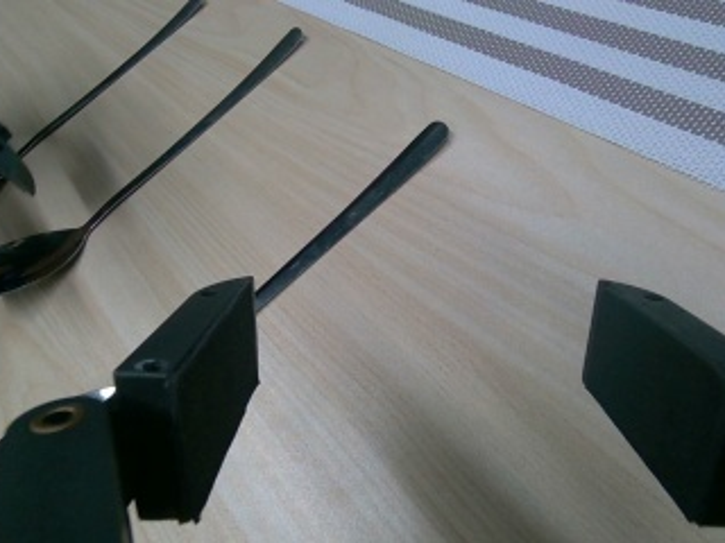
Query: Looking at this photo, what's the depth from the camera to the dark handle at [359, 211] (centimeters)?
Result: About 17.4cm.
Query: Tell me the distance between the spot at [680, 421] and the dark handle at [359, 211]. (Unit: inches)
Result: About 4.8in.
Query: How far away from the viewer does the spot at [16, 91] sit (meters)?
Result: About 0.302m.
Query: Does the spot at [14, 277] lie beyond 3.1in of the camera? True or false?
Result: True.
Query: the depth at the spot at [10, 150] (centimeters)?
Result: About 18.4cm.
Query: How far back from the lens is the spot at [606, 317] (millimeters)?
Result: About 90mm.
